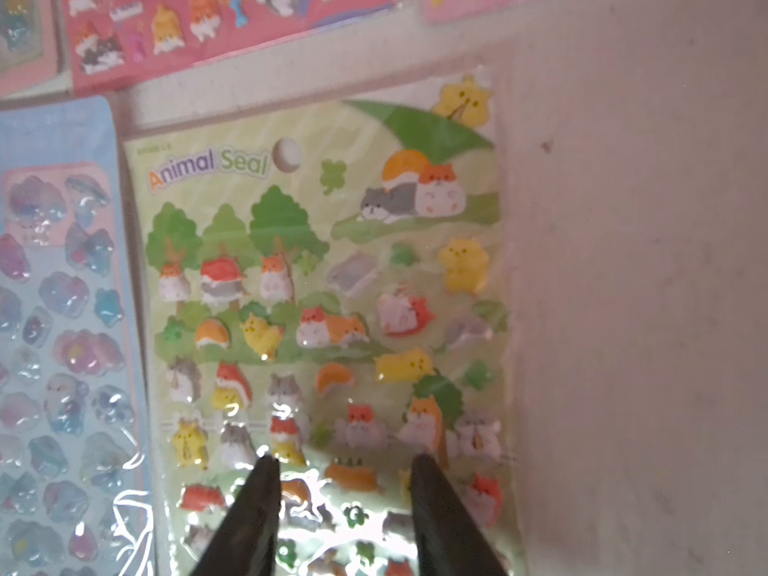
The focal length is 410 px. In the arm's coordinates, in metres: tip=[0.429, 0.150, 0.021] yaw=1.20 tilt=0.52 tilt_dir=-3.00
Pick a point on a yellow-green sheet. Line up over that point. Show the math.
Yellow-green sheet: at (328, 292)
Going straight down, the gripper lands at: (357, 458)
Gap right in the image ≈ -0.007 m
Gap up in the image ≈ 0.040 m
Image right, in the arm's axes = (cos(yaw), sin(yaw)) = (cos(1.20), sin(1.20)) = (0.362, 0.932)
Image up, in the arm's axes = (-sin(yaw), cos(yaw)) = (-0.932, 0.362)
Move = gap right × image right + gap up × image up = -0.007 × (0.362, 0.932) + 0.040 × (-0.932, 0.362) = (-0.040, 0.008) m
New position = tip + move = (0.429, 0.150) + (-0.040, 0.008) = (0.389, 0.158) m
Length of the move = √((-0.040)² + 0.008²) = 0.041 m
Lined up before moving (within 0.02 m)? 0.041 ≥ 0.02, so no
